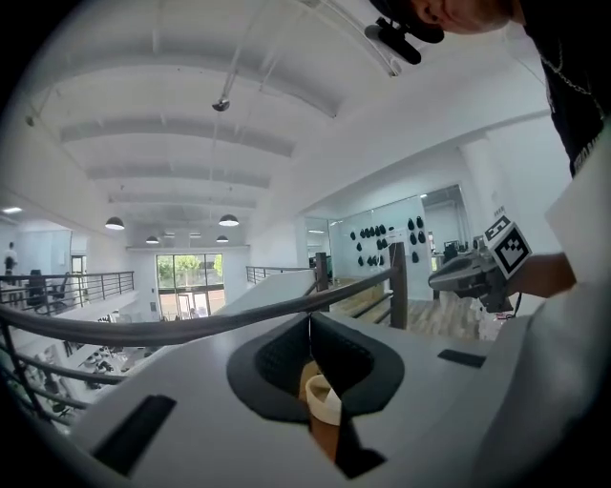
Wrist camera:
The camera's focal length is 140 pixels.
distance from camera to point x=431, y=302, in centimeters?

230.2 centimeters

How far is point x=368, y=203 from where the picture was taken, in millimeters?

3447 millimeters

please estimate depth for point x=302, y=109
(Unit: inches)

73.2 inches

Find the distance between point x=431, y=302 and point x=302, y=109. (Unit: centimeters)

437.8 centimeters

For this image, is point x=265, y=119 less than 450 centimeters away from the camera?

Yep

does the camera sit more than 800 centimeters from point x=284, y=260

Nope

